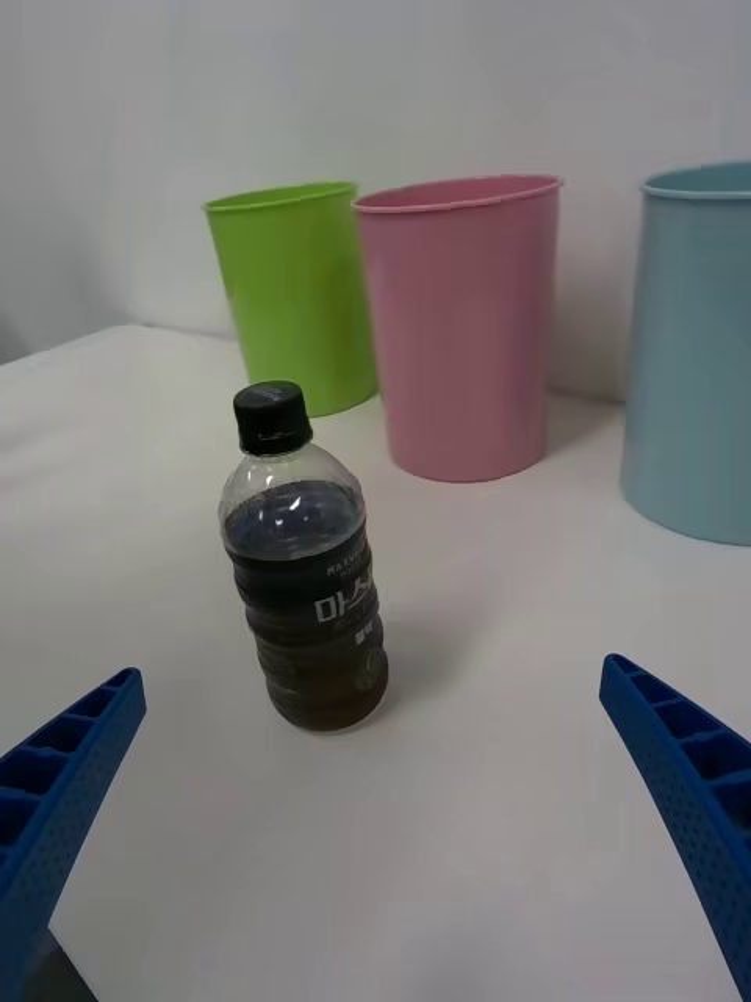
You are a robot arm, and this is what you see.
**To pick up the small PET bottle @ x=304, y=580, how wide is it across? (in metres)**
0.064 m

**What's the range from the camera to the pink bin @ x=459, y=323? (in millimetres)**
451 mm

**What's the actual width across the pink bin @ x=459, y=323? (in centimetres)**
13.8 cm

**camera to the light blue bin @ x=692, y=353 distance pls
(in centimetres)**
37.2 cm

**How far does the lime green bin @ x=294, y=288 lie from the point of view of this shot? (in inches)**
23.7 in

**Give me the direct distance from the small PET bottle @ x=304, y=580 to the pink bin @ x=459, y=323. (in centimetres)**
26.4 cm

